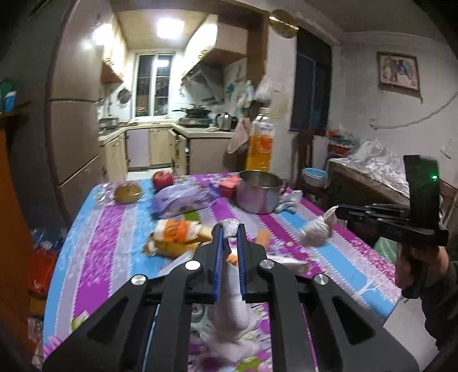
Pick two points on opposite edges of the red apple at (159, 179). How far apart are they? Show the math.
True size ~ 6.5 cm
Endpoints: (152, 183), (171, 175)
Size in the image = sqrt((171 - 152)**2 + (183 - 175)**2) = 21 px
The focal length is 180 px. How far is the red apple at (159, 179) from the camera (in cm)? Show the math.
Distance from the camera = focal length * true size / size in the image = 180 * 6.5 / 21 = 55.7 cm
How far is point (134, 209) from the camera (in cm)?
44.6
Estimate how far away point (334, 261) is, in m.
0.33
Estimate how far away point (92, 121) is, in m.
0.74
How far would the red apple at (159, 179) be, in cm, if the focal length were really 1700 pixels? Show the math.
Distance from the camera = focal length * true size / size in the image = 1700 * 6.5 / 21 = 526.2 cm
